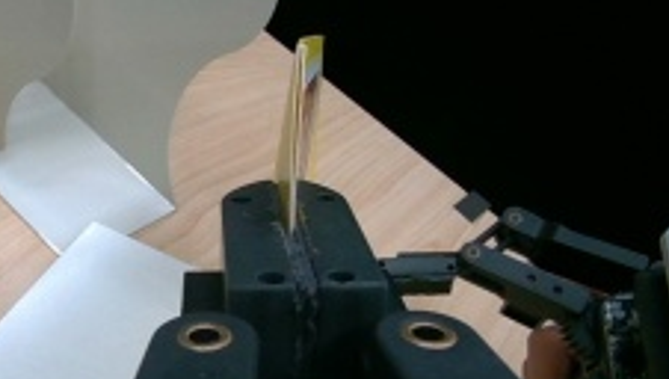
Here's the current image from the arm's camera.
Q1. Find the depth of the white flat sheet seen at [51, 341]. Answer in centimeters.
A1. 27.4 cm from the camera.

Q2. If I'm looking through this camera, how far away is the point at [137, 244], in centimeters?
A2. Roughly 34.7 cm.

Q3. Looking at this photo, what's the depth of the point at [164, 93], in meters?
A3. Its depth is about 0.356 m.

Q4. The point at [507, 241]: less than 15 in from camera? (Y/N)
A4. Y

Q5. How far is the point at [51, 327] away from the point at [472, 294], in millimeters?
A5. Close to 309 mm.

